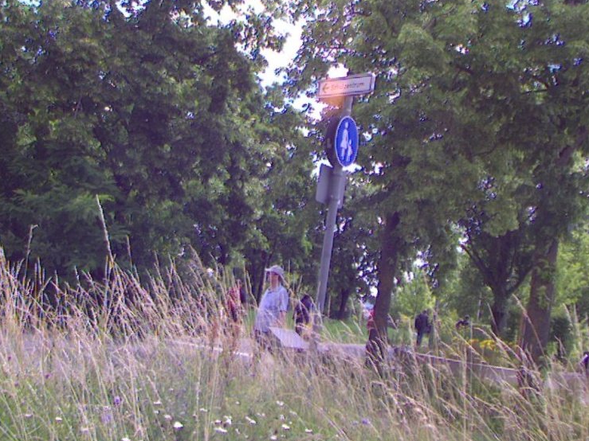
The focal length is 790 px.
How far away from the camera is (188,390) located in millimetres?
5255

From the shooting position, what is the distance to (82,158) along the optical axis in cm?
1671

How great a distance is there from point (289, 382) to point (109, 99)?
1347 cm

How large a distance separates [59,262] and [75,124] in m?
2.84

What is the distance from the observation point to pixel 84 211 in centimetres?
1527

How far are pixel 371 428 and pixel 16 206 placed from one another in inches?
530

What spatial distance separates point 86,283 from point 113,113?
3945mm

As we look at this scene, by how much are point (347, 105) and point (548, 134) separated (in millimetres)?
5941

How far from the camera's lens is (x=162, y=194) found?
58.9ft

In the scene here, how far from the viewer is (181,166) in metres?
18.2

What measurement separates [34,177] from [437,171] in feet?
32.3

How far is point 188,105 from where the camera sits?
18.8 meters

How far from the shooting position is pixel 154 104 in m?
18.1

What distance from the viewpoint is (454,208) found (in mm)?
13579

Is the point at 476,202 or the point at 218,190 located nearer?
the point at 476,202

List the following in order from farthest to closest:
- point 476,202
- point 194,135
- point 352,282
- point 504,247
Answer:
point 352,282 → point 504,247 → point 194,135 → point 476,202

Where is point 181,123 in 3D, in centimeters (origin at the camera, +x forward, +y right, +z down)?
(1806, -263, -213)

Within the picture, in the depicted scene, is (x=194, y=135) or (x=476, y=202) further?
(x=194, y=135)

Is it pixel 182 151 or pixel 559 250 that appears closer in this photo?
pixel 559 250

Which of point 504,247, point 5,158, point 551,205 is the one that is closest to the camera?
point 551,205

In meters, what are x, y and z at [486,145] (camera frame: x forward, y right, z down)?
(15.61, 3.63, -1.36)

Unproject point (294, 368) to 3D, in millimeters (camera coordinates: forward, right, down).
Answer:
(5860, -8, 1065)

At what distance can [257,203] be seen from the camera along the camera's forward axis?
16.9 meters
